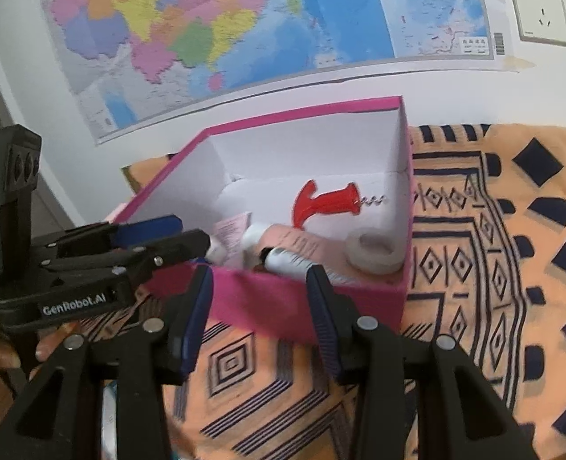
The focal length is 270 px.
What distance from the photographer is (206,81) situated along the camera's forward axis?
382 mm

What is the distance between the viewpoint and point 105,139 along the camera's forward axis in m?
0.608

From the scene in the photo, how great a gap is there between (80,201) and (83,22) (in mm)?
918

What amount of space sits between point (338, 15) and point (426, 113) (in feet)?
0.539

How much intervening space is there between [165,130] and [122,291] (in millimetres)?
483

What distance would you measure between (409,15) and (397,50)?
0.049 m

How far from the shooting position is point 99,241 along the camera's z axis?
0.172 m

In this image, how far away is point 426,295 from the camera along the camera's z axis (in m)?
0.212

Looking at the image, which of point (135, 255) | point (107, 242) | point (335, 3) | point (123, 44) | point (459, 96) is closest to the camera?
point (135, 255)

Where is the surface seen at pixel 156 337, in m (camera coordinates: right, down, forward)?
(-0.037, 0.033, 0.071)

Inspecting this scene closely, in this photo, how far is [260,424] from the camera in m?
0.173

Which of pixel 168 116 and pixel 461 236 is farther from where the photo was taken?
pixel 168 116

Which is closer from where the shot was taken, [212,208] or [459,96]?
[459,96]

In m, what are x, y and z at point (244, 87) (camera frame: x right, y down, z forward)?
(-0.056, -0.213, 0.369)

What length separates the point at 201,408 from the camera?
192mm

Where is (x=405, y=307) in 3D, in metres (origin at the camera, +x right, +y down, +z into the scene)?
(0.106, 0.068, 0.213)

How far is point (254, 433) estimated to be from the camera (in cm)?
16.7

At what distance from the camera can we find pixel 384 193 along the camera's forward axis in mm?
311

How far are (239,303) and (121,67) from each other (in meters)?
0.534

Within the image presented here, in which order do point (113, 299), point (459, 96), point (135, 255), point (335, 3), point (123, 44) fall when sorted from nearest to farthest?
point (113, 299), point (135, 255), point (335, 3), point (459, 96), point (123, 44)

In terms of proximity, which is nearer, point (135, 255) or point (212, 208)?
point (135, 255)

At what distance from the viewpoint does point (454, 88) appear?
25.5 cm

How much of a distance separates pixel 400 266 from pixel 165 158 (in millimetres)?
480
